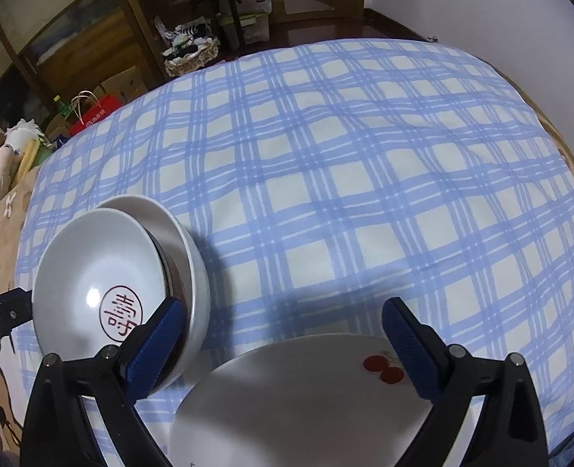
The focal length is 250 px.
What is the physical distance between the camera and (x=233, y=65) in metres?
0.278

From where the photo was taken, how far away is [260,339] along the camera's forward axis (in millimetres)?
150

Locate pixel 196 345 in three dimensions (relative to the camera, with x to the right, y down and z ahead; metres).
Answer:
(-0.049, 0.062, 0.118)

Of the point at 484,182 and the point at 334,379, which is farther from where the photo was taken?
the point at 484,182

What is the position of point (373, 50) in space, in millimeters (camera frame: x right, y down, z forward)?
(125, -258, 261)

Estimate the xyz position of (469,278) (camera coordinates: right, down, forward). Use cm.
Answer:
(13.4, 3.3, 14.1)

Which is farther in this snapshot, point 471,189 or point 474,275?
point 471,189

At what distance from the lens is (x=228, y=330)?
0.155 meters

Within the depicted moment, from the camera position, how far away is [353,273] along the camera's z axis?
0.156m

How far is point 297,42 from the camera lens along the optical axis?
1170 millimetres

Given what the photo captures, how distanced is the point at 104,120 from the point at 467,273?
0.506m

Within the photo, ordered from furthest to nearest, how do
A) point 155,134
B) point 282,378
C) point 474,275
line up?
point 155,134
point 474,275
point 282,378

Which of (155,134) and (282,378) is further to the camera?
(155,134)

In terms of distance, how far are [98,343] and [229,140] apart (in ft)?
0.700

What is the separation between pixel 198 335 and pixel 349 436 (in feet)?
0.370

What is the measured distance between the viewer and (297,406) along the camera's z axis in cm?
12.0

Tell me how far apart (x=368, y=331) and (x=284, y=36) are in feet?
5.662

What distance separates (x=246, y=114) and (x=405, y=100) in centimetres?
17.7

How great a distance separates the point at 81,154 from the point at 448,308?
0.485 meters

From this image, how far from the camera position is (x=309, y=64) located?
0.261m

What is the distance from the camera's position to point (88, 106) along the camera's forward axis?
24.52 inches

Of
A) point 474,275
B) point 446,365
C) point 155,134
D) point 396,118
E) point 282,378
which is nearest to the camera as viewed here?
point 446,365

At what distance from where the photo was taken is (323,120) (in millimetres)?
212
